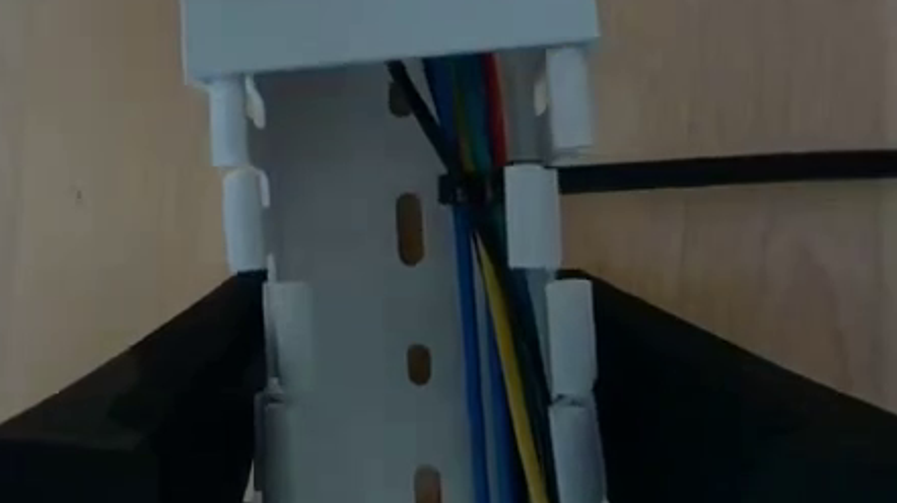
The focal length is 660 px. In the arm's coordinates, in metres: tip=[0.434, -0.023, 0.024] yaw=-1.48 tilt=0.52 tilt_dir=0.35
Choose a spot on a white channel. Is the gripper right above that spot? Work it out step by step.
White channel: pixel (343, 256)
Where the gripper would land: (420, 294)
Offset right in the image ≈ -0.014 m
Offset up in the image ≈ 0.006 m
Image right, in the arm's axes = (cos(yaw), sin(yaw)) = (cos(-1.48), sin(-1.48)) = (0.091, -0.996)
Image up, in the arm's axes = (-sin(yaw), cos(yaw)) = (0.996, 0.091)
Move = offset right * image right + offset up * image up = -0.014 * (0.091, -0.996) + 0.006 * (0.996, 0.091) = (0.005, 0.014) m
Goal = tip + move = (0.434, -0.023) + (0.005, 0.014) = (0.439, -0.009) m
Distance to move = sqrt(0.005^2 + 0.014^2) = 0.015 m
Lined up (within 0.02 m)? 0.015 < 0.02, so yes
